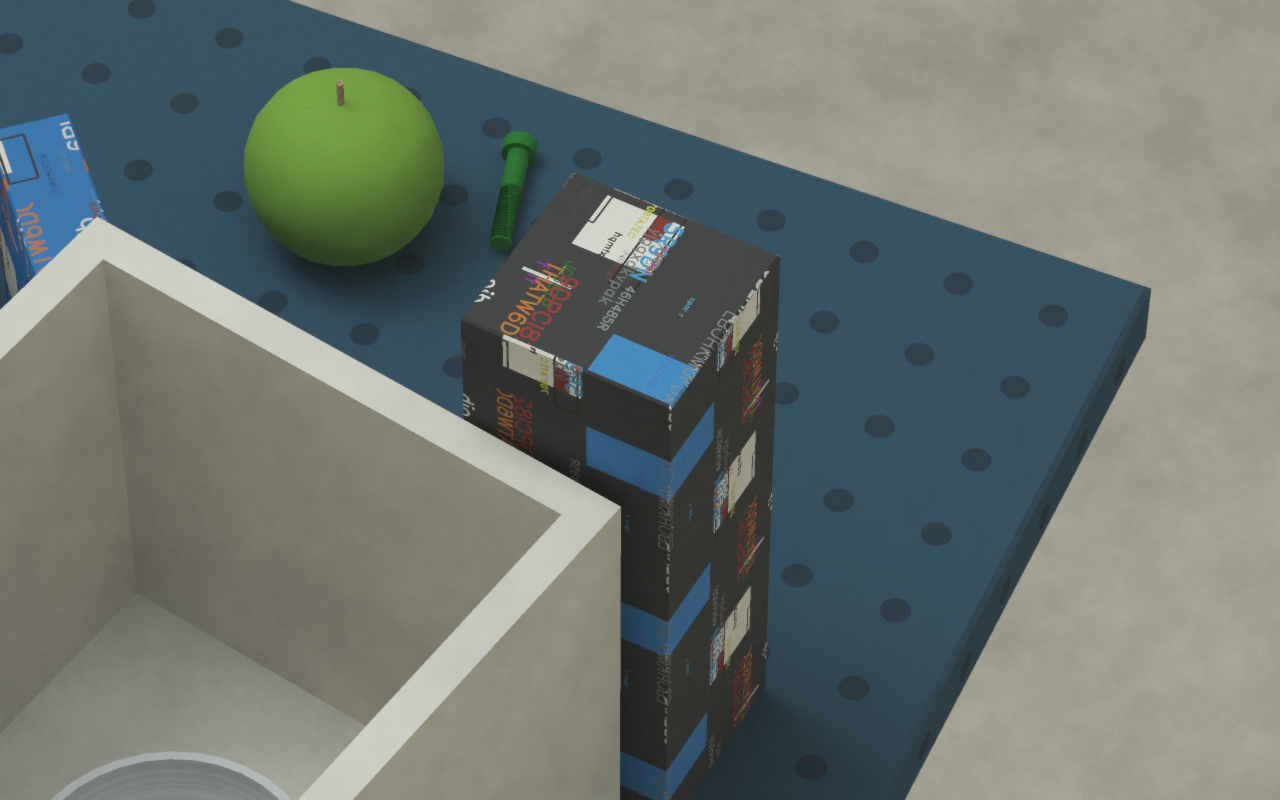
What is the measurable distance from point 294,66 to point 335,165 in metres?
0.12

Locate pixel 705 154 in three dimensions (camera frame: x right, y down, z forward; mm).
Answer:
(23, -87, 2022)

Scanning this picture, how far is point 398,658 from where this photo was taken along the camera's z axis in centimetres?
181.2

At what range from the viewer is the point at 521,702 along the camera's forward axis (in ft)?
5.59

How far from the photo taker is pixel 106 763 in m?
1.84

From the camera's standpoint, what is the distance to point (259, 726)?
1.85m

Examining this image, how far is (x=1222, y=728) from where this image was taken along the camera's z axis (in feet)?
9.41

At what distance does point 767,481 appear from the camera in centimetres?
178.2

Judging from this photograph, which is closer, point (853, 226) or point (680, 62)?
point (853, 226)

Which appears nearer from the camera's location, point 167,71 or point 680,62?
point 167,71

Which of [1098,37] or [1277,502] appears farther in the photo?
[1098,37]

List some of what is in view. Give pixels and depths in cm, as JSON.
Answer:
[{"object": "bolt", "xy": [511, 186], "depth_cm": 199.8}]

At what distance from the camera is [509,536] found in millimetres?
1723

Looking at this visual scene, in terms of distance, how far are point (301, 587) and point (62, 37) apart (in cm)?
32.0

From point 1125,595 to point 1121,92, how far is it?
1.160ft

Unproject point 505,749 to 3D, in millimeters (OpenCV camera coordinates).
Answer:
(-40, 105, 1710)

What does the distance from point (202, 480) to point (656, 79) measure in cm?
136.4

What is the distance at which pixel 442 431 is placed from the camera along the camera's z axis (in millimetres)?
1718
